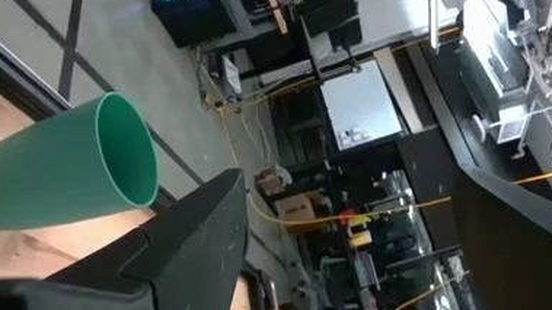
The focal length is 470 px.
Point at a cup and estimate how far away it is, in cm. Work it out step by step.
Pixel: (64, 178)
Endpoints: (46, 119), (68, 223)
Apparent size = √((68 − 46)² + (223 − 119)²) = 106 px
Actual size ≈ 6.8 cm
Depth = focal length × actual size / apparent size = 470 × 6.8 / 106 = 30.2 cm
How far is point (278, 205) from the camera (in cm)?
484.7
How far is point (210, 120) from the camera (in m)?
4.009
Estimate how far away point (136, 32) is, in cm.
302.6
